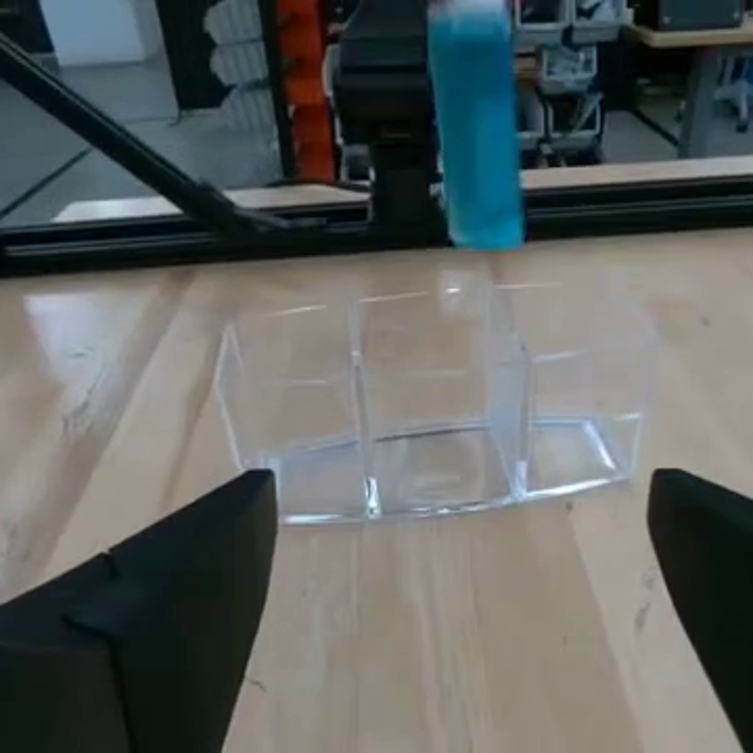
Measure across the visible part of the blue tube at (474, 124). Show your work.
Physical size ≈ 2.3 cm
Edge pixels: (438, 127), (513, 122)
Size in pixels = √((513 − 438)² + (127 − 122)²) = 75 px
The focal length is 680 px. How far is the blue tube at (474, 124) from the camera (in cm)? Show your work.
Depth = focal length × physical size / size in pixels = 680 × 2.3 / 75 = 20.9 cm
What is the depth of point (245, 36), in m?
2.296
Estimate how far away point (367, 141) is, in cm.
51.9
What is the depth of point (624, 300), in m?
0.465
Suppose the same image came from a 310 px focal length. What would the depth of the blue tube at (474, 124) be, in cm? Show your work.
Depth = focal length × physical size / size in pixels = 310 × 2.3 / 75 = 9.5 cm
